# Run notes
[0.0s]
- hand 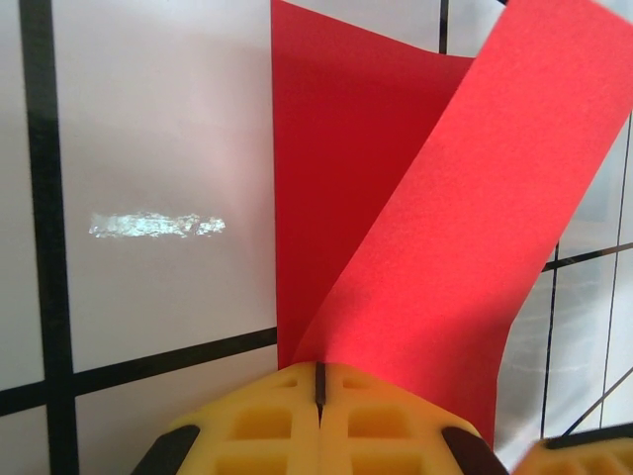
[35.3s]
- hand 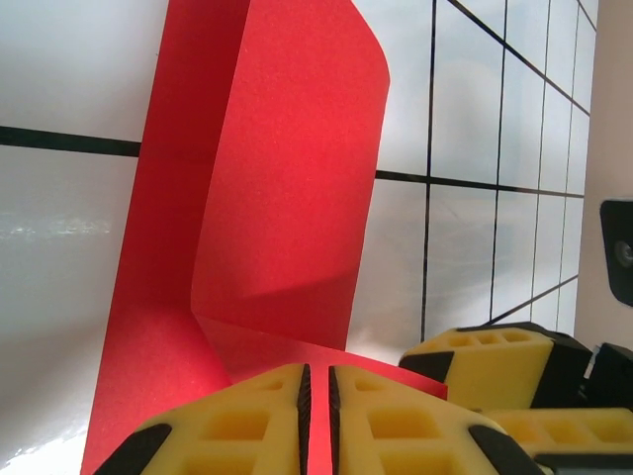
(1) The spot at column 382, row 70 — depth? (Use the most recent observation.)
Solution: about 17.3 centimeters
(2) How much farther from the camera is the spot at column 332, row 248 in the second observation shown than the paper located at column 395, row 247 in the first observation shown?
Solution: 5.2 centimeters
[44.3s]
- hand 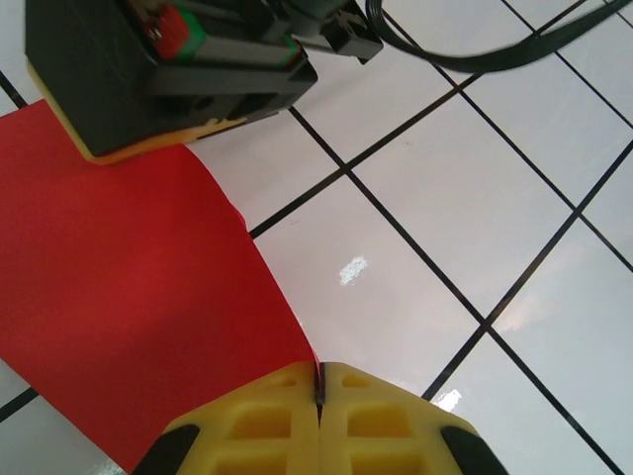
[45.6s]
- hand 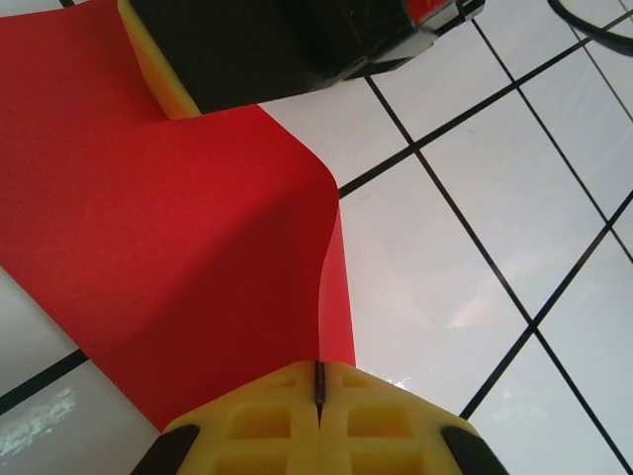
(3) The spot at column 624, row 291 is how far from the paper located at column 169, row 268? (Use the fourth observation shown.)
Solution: about 24.2 centimeters
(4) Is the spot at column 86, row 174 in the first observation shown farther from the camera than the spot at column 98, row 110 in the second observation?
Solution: no
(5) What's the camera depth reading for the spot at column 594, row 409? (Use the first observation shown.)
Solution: about 24.9 centimeters
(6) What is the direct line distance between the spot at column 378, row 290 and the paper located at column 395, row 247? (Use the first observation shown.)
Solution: about 1.2 centimeters
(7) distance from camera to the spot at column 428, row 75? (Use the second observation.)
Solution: about 20.4 centimeters
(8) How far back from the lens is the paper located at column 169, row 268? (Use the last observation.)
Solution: about 12.2 centimeters
